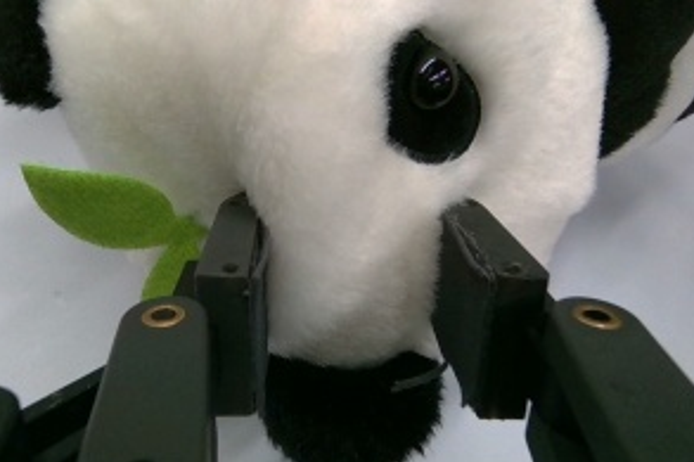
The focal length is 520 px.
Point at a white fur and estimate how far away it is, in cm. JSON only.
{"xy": [223, 36], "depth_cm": 10.0}
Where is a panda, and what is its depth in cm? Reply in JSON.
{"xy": [368, 72], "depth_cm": 9.4}
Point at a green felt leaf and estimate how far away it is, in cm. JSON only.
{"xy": [110, 209], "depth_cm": 10.0}
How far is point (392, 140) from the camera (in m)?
0.086
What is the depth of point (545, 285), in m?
0.072
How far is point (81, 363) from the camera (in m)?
0.136
